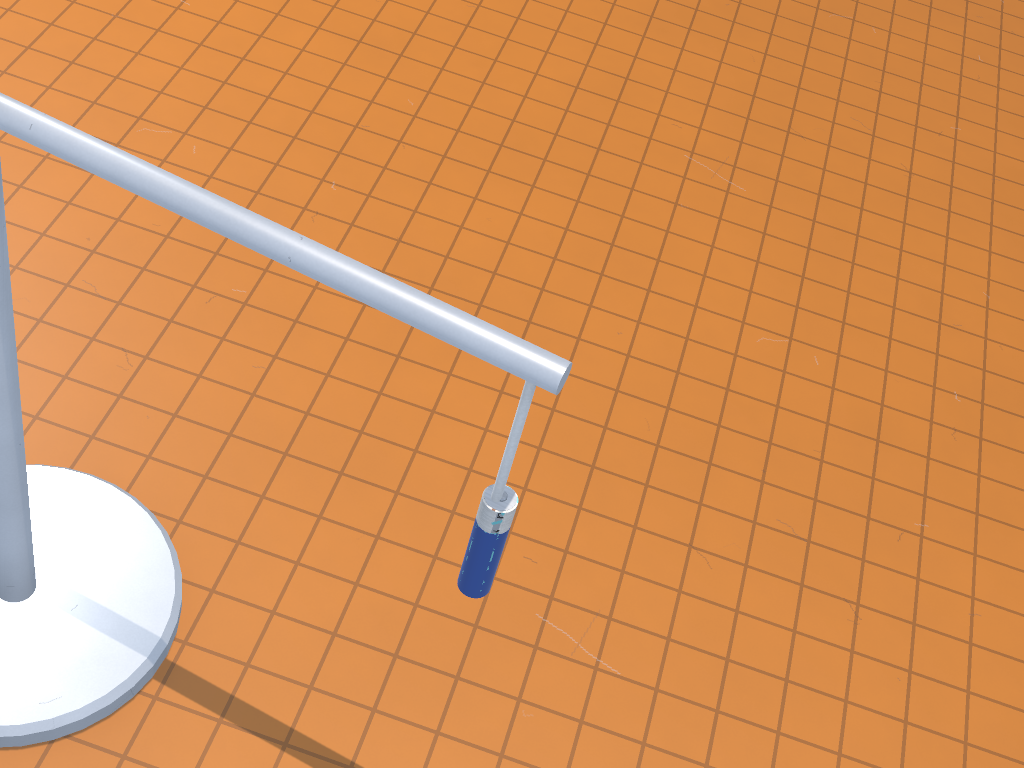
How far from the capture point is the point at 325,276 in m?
0.37

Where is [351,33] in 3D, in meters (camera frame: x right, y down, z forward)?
(-0.102, -0.222, 0.897)

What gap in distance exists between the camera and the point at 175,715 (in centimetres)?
56.0

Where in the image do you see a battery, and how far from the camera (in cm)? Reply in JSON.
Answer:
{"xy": [486, 542], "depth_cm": 41.1}

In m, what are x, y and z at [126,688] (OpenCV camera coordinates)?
(-0.150, 0.118, 0.551)

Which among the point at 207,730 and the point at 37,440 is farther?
the point at 37,440

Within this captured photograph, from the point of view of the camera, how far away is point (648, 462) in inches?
27.55

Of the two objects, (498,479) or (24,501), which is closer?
(498,479)

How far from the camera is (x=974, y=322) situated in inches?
32.42

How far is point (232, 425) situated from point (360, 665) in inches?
5.50

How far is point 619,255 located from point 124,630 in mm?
363

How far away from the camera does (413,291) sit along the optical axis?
36.7cm

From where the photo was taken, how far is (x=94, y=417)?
0.65 meters

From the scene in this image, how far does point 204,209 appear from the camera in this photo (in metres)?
0.38

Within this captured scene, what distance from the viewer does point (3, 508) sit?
1.703 ft

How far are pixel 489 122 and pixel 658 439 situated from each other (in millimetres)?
256

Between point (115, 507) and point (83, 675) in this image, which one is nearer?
point (83, 675)

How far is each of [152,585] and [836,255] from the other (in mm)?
456
